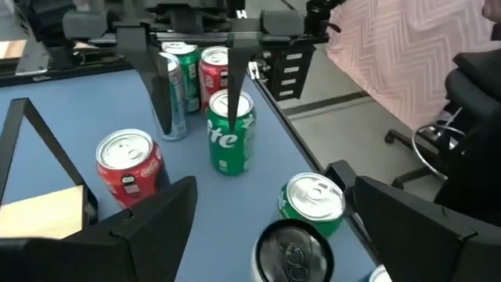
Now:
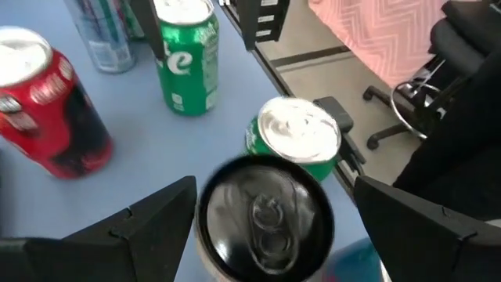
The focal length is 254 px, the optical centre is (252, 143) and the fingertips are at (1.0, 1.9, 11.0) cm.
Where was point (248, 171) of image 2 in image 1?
[282, 231]
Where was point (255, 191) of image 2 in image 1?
[287, 243]
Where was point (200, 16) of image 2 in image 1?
[244, 110]
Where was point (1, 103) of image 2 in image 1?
[124, 178]
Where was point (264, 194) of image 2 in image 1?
[292, 244]
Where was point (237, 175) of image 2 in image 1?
[276, 233]
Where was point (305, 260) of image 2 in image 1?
out of view
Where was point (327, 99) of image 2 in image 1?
[340, 162]
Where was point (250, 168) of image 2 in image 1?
[283, 228]
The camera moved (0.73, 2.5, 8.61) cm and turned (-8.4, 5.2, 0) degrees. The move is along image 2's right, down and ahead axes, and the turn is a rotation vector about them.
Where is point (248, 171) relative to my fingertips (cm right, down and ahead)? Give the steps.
In image 1: (282, 231)
Lens distortion: small
With the camera's turn undone = (282, 231) rotated by (8.4, -5.2, 0) degrees = (258, 191)
Disparity in y = 191 - 171 = 20 px
Pixels from centre = 191 - 143 = 48 px
Depth = (focal length × move down - pixels from centre × move ahead) / disparity = (254 × 2.5 - 48 × 8.61) / 20 = (635 - 413.28) / 20 = 221.72 / 20 = 11.1 cm
Right of the camera = (x - centre x) × depth / focal length = (248 - 252) × 11.1 / 254 = -0.2 cm
Down from the camera = (y - centre y) × depth / focal length = (171 - 143) × 11.1 / 254 = 1.2 cm
From the fingertips = (right, down, depth) - fingertips = (-0.2, 1.2, 11.1) - (1.0, 1.9, 11.0) = (-1.2, -0.7, 0.1) cm
Would the fingertips close on that exact spot? yes
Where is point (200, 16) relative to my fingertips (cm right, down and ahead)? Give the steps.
In image 1: (244, 110)
Lens distortion: small
With the camera's turn undone = (244, 110) rotated by (8.4, -5.2, 0) degrees = (220, 71)
Disparity in y = 71 - 16 = 55 px
Pixels from centre = 71 - 143 = -72 px
Depth = (focal length × move down - pixels from centre × move ahead) / disparity = (254 × 2.5 - (-72) × 8.61) / 55 = (635 - (-619.92)) / 55 = 1254.92 / 55 = 22.8 cm
Right of the camera = (x - centre x) × depth / focal length = (200 - 252) × 22.8 / 254 = -4.7 cm
Down from the camera = (y - centre y) × depth / focal length = (16 - 143) × 22.8 / 254 = -11.4 cm
From the fingertips = (right, down, depth) - fingertips = (-4.7, -11.4, 22.8) - (1.0, 1.9, 11.0) = (-5.7, -13.3, 11.8) cm
Would the fingertips close on that exact spot? no
